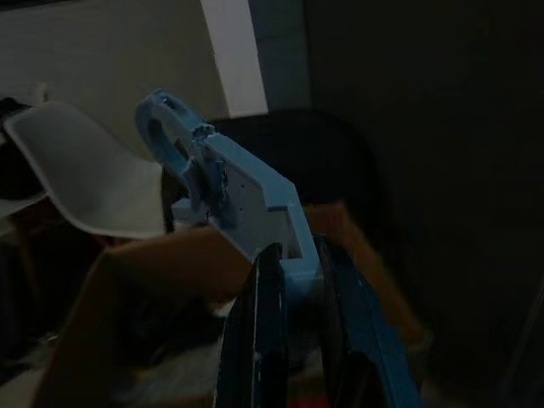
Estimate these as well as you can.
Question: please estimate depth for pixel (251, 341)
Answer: 68 mm

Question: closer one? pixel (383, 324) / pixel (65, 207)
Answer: Pixel (383, 324)

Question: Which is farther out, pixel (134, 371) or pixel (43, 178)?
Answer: Pixel (43, 178)

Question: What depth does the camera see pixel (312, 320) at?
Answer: 87 mm

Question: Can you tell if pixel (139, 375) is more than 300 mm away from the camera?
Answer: Yes

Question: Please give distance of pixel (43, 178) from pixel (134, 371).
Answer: 704 mm

